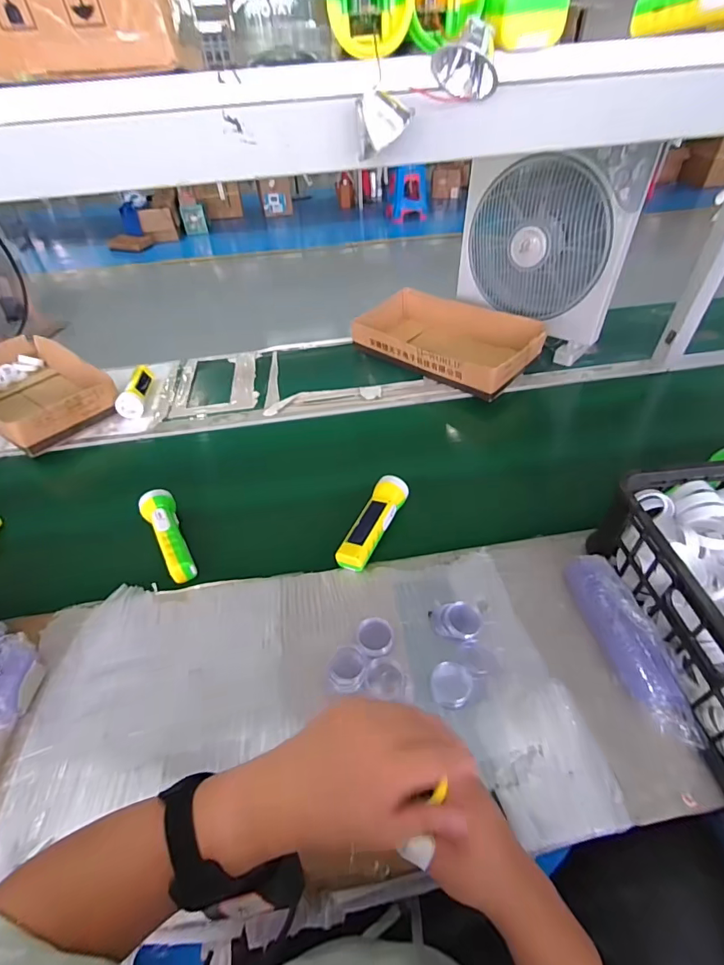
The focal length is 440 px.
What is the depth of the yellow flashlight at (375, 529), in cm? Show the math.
Opposite edges: (399, 478), (345, 569)
Physical size ~ 16.2 cm
Size in pixels = sqrt((399 - 345)**2 + (569 - 478)**2) = 106 px
Distance = focal length * physical size / size in pixels = 440 * 16.2 / 106 = 67.2 cm
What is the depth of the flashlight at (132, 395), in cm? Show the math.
Opposite edges: (141, 365), (126, 419)
Physical size ~ 12.7 cm
Size in pixels = sqrt((141 - 126)**2 + (419 - 365)**2) = 56 px
Distance = focal length * physical size / size in pixels = 440 * 12.7 / 56 = 99.8 cm
